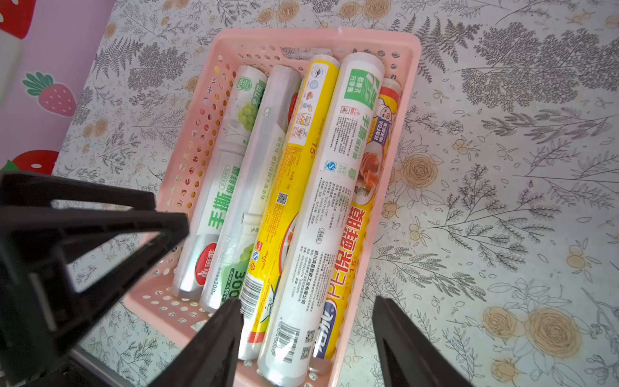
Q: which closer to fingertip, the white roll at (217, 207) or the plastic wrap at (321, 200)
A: the plastic wrap
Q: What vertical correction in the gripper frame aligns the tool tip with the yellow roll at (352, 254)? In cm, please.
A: 7.4 centimetres down
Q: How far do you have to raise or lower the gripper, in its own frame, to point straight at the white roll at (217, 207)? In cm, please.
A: 6.4 centimetres down
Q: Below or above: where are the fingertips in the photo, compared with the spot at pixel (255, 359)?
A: above
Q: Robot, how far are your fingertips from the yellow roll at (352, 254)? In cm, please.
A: 14.7 centimetres
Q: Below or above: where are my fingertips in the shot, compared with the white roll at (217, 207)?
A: below
